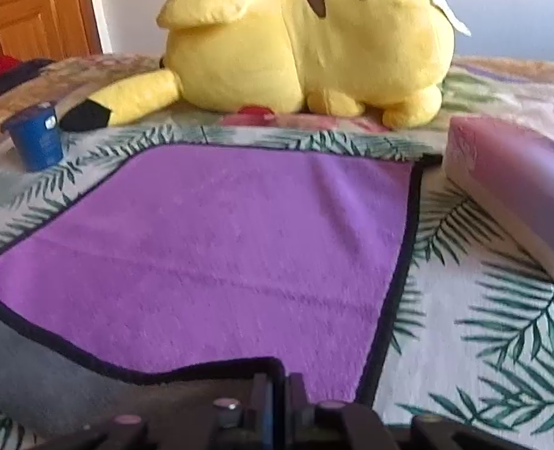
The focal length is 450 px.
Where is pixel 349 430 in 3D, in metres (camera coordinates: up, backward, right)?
(-0.039, -0.080, 0.014)

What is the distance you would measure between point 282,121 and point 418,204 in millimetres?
255

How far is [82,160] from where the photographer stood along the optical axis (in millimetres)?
472

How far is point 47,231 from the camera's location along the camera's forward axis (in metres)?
0.343

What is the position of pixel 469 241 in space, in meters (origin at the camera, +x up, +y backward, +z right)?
(-0.009, -0.297, 0.134)

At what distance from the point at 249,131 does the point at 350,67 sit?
0.493ft

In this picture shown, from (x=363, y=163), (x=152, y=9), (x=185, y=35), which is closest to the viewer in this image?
(x=363, y=163)

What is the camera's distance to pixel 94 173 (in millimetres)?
442

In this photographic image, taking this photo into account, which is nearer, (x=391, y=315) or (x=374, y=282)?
(x=391, y=315)

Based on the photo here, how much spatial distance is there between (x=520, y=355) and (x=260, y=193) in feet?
0.744

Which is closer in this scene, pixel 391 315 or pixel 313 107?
pixel 391 315

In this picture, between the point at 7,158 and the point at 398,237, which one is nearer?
the point at 398,237

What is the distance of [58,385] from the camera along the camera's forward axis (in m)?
0.173

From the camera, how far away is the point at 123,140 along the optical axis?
0.512m

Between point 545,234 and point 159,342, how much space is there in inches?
9.75

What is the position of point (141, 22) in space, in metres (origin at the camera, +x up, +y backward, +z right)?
(0.870, -1.729, -0.567)

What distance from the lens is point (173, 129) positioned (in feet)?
1.687

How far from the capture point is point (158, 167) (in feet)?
1.386

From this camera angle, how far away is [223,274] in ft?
0.922

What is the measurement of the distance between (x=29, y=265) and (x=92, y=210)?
3.10 inches

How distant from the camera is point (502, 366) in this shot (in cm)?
20.7

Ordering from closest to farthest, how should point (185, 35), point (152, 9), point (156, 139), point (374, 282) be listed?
point (374, 282), point (156, 139), point (185, 35), point (152, 9)

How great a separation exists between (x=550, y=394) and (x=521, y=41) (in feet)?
4.757
